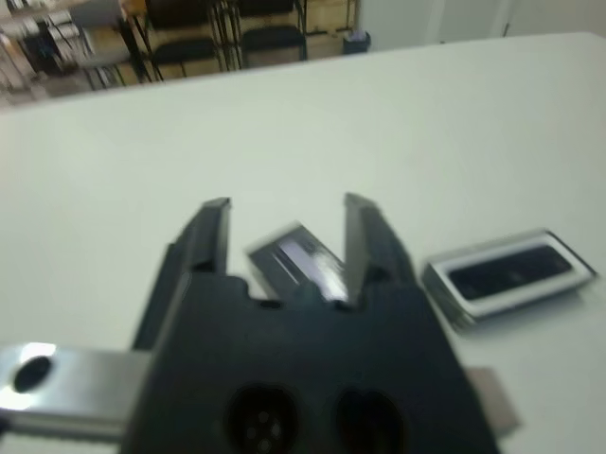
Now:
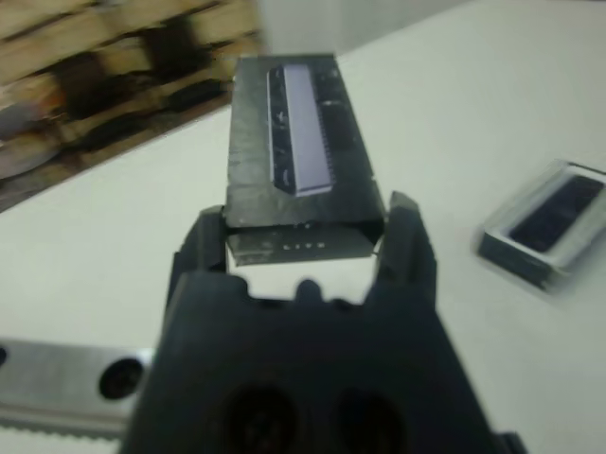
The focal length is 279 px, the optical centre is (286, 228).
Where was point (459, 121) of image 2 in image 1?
[485, 155]
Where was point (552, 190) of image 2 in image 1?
[515, 250]
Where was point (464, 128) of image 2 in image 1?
[485, 163]
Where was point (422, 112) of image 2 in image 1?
[457, 133]
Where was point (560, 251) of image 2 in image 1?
[483, 304]
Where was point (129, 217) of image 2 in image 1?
[156, 142]
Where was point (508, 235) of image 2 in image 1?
[448, 273]
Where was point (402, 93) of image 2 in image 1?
[451, 106]
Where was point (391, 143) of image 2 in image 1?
[410, 154]
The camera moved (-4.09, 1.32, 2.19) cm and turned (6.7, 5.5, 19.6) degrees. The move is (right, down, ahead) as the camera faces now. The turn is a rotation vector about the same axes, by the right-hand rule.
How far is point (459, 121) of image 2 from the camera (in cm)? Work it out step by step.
In image 1: (485, 155)
Lens distortion: small
Without the rotation = (485, 155) rotated by (-6.7, -5.5, -19.6) degrees = (415, 139)
Shift in x = 415 - 459 = -44 px
Pixels from centre = 415 - 286 = 129 px
Depth = (focal length · move right - pixels from centre · move ahead) / shift = (279 · (-4.09) - 129 · 2.19) / (-44) = (-1141.11 - 282.51) / (-44) = -1423.62 / (-44) = 32.4 cm
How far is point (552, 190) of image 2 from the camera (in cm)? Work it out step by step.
In image 1: (515, 250)
Lens distortion: small
Without the rotation = (515, 250) rotated by (-6.7, -5.5, -19.6) degrees = (474, 211)
Shift in x = 474 - 552 = -78 px
Pixels from centre = 474 - 286 = 188 px
Depth = (focal length · move right - pixels from centre · move ahead) / shift = (279 · (-4.09) - 188 · 2.19) / (-78) = (-1141.11 - 411.72) / (-78) = -1552.83 / (-78) = 19.9 cm
